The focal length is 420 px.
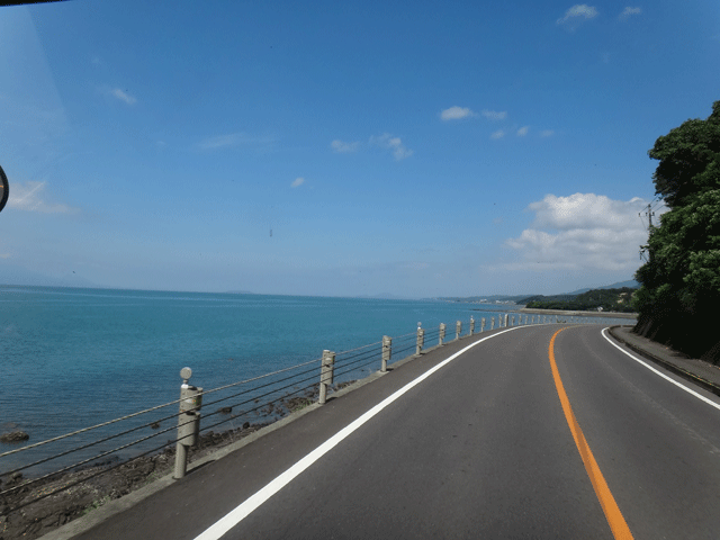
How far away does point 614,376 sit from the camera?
12586 mm

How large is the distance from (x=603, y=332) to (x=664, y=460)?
3357 centimetres

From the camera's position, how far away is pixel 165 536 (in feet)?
11.7

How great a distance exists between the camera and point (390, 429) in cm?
653

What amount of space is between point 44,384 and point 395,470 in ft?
79.8

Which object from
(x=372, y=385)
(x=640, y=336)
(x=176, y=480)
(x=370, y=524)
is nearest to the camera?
(x=370, y=524)

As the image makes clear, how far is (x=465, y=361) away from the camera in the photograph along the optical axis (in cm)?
1409

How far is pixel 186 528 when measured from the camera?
3.67m

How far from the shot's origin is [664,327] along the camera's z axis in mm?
25125

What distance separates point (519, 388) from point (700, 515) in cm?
586

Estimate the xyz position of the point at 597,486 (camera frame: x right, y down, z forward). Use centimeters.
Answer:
(266, 242, 471)

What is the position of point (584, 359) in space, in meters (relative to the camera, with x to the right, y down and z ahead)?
(8.69, 3.46, 16.36)

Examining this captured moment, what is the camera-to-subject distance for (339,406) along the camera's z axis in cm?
802

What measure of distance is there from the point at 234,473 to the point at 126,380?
21.9 metres

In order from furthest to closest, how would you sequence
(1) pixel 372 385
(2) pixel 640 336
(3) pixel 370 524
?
(2) pixel 640 336 > (1) pixel 372 385 > (3) pixel 370 524

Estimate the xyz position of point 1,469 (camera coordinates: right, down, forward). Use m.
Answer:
(-9.06, 5.05, 10.68)

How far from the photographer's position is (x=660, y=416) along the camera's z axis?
26.2 ft

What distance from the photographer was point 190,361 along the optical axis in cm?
2978

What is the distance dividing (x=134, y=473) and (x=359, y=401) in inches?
235

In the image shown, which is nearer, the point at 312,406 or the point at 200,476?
the point at 200,476

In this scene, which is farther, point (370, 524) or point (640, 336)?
point (640, 336)

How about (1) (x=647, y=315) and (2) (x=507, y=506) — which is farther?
(1) (x=647, y=315)

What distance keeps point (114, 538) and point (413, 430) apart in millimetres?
4131
